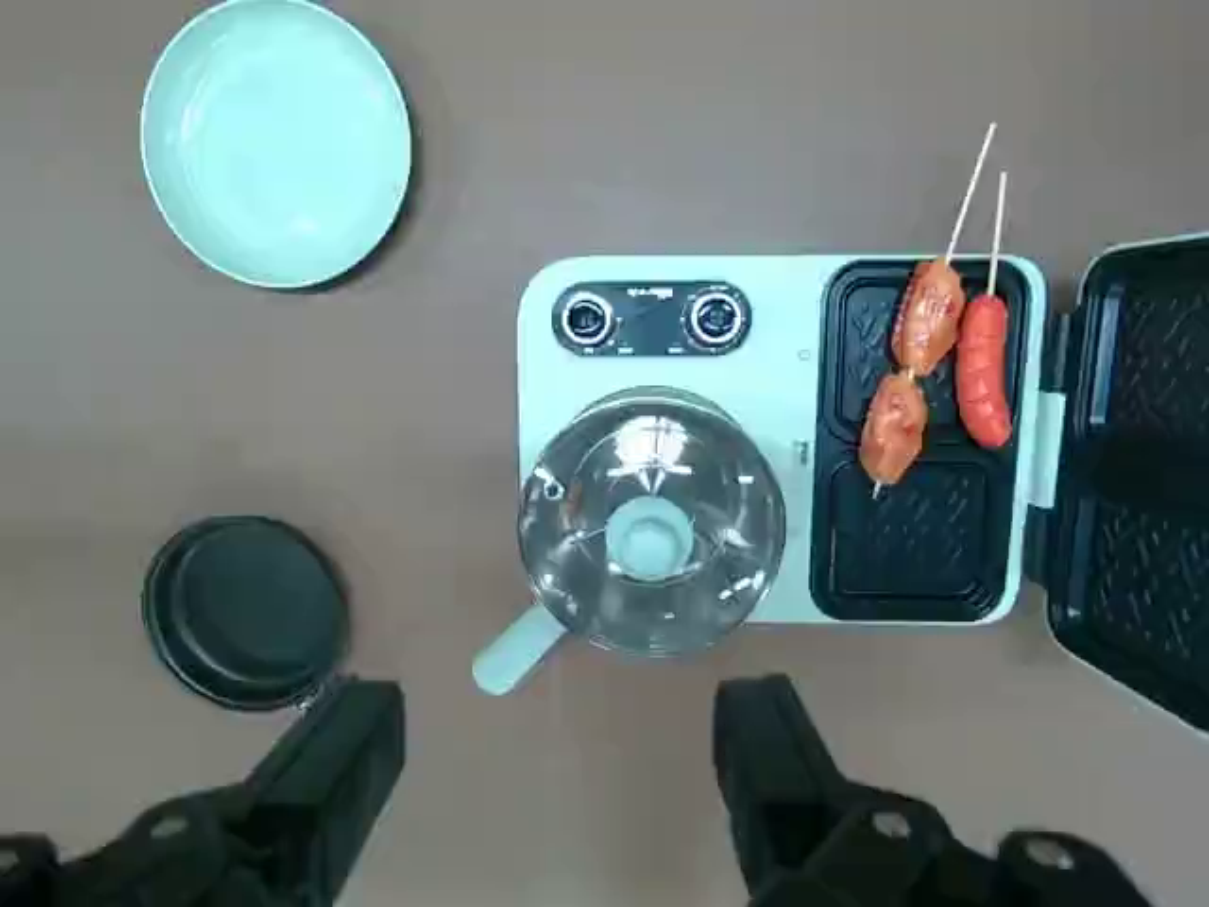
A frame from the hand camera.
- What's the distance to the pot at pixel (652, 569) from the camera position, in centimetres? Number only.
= 39.8
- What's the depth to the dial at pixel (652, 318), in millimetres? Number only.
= 496
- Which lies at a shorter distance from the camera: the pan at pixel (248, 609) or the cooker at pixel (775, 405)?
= cooker
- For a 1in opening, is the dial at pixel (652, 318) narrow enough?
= No.
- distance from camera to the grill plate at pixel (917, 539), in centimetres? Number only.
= 51.6
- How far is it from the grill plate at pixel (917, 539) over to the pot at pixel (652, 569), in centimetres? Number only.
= 22.7
